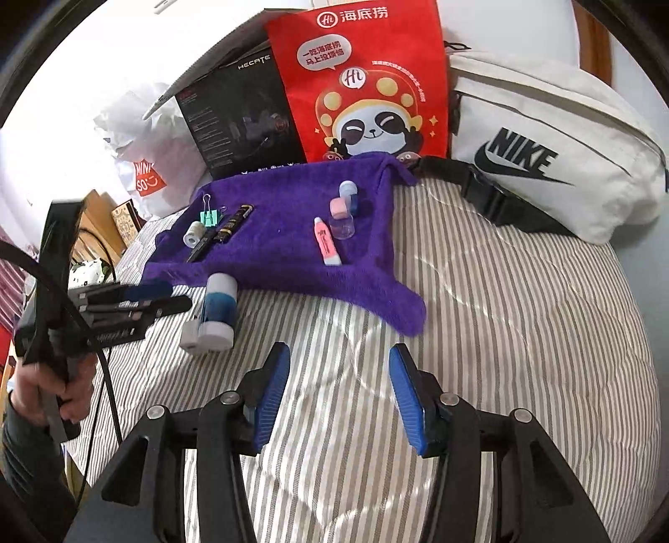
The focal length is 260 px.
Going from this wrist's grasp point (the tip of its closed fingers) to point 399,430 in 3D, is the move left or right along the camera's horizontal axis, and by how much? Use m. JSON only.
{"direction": "right", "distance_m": 0.041}

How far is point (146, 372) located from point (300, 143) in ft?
1.33

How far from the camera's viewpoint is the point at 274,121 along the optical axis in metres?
0.35

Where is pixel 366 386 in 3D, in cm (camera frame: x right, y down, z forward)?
(2.0, 7.9, 18.7)

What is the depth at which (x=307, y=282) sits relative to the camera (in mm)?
232

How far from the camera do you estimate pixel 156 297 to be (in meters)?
0.22

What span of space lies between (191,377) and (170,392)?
3.3 centimetres

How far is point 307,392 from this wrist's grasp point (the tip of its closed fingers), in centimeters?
8.6

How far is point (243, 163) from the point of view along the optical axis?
1.365ft

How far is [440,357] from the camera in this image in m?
0.19

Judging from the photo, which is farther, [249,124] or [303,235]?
[249,124]

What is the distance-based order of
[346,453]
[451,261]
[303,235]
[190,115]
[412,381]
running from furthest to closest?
[190,115], [303,235], [451,261], [346,453], [412,381]

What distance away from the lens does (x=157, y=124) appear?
1.046ft

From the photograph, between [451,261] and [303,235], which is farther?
[303,235]

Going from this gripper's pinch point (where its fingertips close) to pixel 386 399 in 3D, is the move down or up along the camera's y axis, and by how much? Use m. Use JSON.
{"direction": "down", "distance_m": 0.050}

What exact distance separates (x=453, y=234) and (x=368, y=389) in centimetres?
18.9

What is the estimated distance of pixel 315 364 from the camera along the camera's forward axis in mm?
208

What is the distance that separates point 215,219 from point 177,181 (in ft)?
0.54

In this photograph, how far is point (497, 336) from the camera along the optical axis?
0.606ft

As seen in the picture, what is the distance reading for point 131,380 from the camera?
0.743 feet

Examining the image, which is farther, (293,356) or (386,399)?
(293,356)

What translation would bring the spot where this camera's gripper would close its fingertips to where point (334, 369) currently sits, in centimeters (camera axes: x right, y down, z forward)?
(-0.6, 3.3, 7.2)

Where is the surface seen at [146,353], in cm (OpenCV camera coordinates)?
(-24.5, 8.9, 24.9)

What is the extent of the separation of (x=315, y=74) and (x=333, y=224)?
0.22m

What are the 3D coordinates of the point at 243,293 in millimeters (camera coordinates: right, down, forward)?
(-108, 11, 272)

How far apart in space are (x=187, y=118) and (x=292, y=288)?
1.294 feet

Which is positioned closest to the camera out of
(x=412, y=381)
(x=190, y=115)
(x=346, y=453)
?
(x=412, y=381)
